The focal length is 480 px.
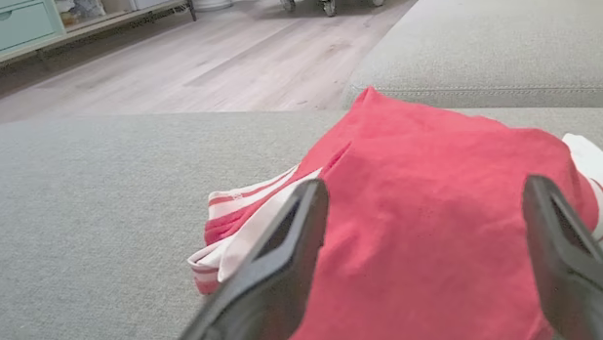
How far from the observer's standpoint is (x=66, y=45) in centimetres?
304.4

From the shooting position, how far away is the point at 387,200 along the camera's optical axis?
176 mm

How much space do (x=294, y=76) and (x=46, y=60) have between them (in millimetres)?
1522

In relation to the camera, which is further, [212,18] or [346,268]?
[212,18]

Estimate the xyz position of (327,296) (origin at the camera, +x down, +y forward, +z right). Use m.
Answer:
(0.044, 0.172, 0.009)

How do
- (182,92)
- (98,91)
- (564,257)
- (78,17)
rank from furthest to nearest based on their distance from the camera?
(78,17), (98,91), (182,92), (564,257)

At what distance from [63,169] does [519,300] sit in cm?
42.2

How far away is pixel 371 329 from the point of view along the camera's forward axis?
0.547 ft

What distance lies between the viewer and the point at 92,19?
2.755 m

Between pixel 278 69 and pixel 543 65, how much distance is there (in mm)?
1508

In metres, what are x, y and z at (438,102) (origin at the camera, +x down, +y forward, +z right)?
(-0.092, 0.628, 0.183)

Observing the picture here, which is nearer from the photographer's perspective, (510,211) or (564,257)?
(564,257)

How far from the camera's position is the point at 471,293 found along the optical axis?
16.1 centimetres

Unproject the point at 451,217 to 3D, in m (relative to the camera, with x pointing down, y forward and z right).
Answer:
(0.017, 0.166, 0.053)

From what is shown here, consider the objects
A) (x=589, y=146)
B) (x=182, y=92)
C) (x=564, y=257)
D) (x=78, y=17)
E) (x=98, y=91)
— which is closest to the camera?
(x=564, y=257)

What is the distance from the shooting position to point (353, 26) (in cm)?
249.9

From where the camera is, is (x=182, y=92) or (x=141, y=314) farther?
(x=182, y=92)

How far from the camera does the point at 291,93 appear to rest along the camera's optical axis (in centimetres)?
173.0

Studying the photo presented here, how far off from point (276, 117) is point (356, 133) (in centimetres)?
29.2

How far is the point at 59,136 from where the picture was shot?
0.573 m

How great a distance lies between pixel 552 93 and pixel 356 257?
508 mm

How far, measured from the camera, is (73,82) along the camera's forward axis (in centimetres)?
231.2

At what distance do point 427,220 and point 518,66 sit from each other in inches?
20.57
